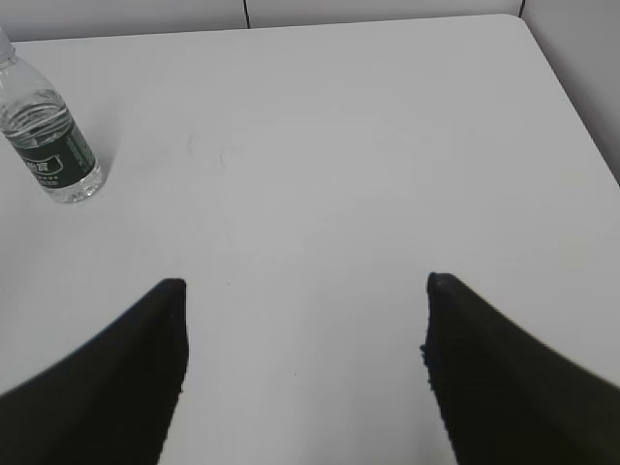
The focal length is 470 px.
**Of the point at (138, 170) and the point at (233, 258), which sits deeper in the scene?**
The point at (138, 170).

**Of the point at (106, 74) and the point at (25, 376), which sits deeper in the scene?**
The point at (106, 74).

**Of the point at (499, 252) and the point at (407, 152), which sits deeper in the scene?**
The point at (407, 152).

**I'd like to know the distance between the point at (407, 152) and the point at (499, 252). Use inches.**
5.8 in.

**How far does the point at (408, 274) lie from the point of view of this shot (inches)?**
16.2 in.

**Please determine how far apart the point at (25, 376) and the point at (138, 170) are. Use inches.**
8.9 in.

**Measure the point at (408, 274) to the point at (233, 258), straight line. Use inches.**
6.1 in.

